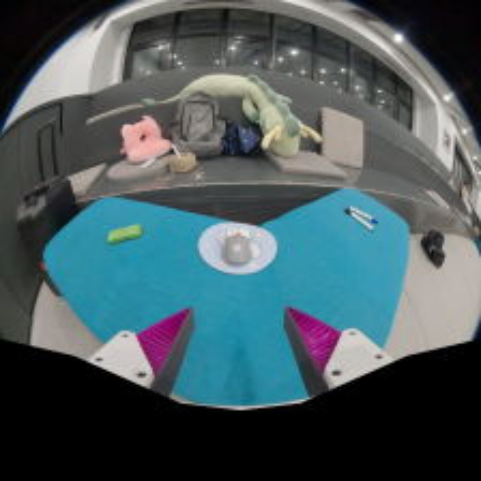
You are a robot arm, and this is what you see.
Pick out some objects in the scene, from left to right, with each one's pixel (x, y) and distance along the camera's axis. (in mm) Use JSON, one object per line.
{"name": "green eraser", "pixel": [127, 232], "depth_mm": 471}
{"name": "pink neck pillow", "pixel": [144, 140], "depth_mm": 969}
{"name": "gray backpack", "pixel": [198, 127], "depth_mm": 951}
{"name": "round mouse pad", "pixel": [209, 243], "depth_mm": 483}
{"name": "dark blue bag", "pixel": [235, 140], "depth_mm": 1062}
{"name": "gray computer mouse", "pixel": [237, 250], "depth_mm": 422}
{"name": "green dragon plush toy", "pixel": [282, 129], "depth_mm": 911}
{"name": "beige cushion", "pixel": [305, 162], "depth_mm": 1055}
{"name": "beige cushion", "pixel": [342, 136], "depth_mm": 1189}

